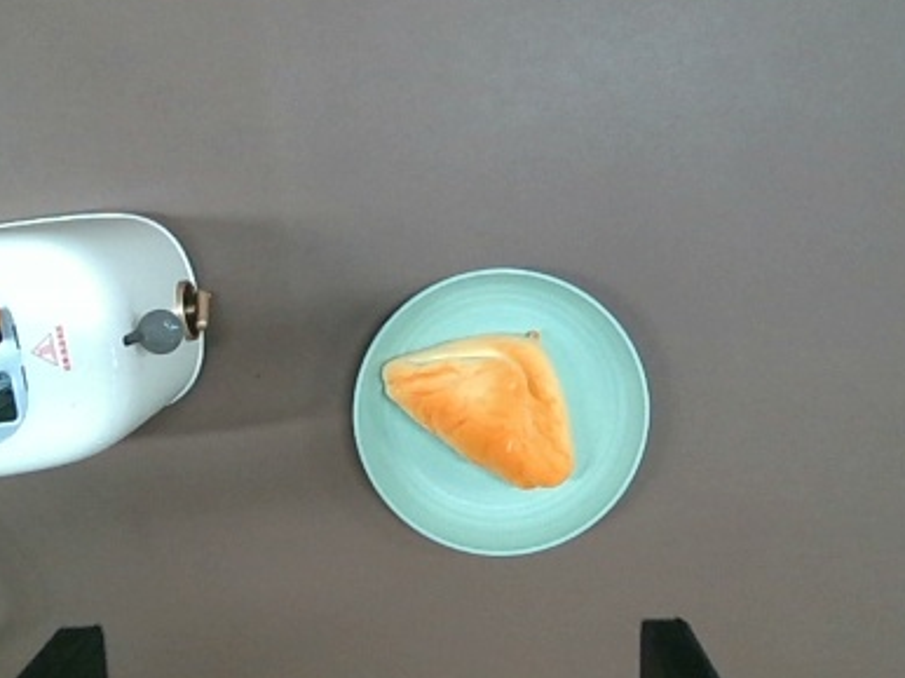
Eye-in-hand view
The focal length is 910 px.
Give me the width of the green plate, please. Roughly 20.0 centimetres.
